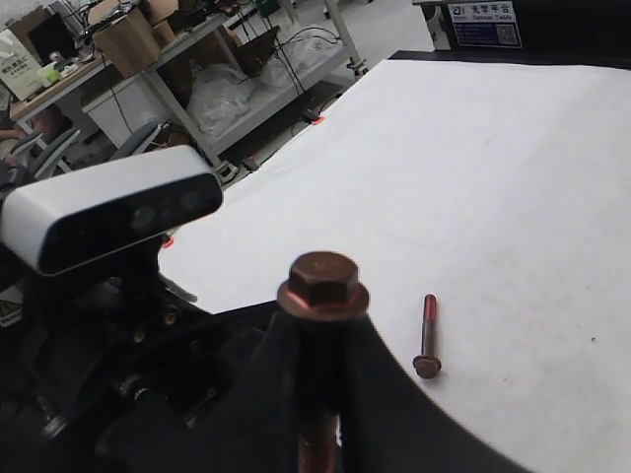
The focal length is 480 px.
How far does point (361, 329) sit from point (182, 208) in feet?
0.276

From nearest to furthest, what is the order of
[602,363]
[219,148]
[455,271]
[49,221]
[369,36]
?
1. [49,221]
2. [602,363]
3. [455,271]
4. [219,148]
5. [369,36]

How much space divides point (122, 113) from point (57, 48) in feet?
1.874

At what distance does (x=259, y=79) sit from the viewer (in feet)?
8.668

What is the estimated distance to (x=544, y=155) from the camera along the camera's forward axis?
0.472 meters

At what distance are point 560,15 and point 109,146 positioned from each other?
3284 mm

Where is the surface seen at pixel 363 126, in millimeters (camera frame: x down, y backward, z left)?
(-124, -685, -61)

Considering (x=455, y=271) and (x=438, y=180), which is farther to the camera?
(x=438, y=180)

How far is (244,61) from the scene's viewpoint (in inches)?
107.91

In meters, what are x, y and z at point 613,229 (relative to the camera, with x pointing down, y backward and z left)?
(0.012, -0.375, -0.227)

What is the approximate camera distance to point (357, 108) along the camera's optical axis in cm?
73.4

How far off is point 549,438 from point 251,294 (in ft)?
1.043

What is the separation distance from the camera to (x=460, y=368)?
34.9 cm

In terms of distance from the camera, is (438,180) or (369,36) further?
(369,36)

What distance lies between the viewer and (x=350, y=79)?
2632 millimetres

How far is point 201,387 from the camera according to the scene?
157 millimetres

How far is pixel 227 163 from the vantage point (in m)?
2.426

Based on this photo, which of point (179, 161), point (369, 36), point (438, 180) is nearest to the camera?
point (179, 161)

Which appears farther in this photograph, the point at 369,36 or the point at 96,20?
the point at 369,36

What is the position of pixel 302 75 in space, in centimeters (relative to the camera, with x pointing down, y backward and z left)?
(-71.0, -247.2, 9.4)

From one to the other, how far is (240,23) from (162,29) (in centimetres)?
102.9

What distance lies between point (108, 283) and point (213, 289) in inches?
15.53

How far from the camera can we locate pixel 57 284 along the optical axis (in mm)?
162
